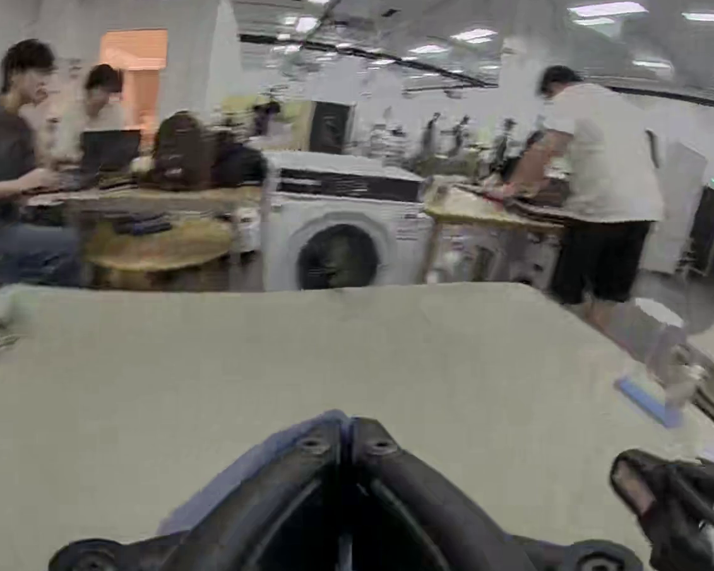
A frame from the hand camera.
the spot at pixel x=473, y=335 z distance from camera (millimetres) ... 868
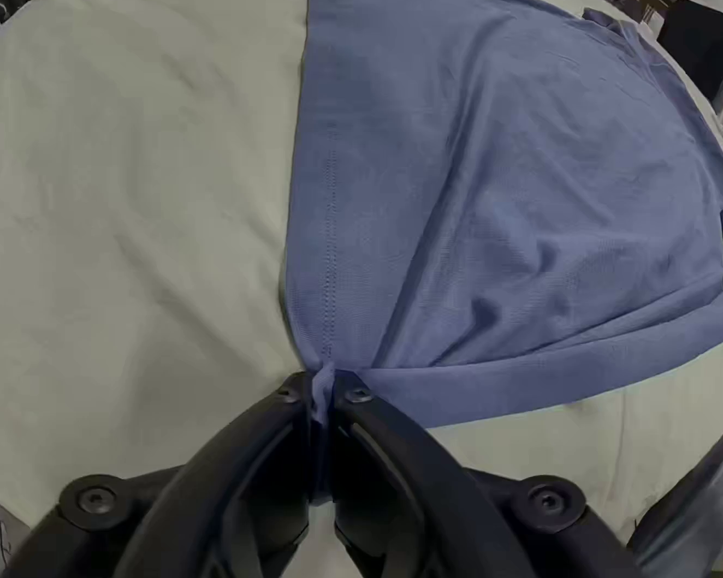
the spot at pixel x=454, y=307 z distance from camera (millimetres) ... 148
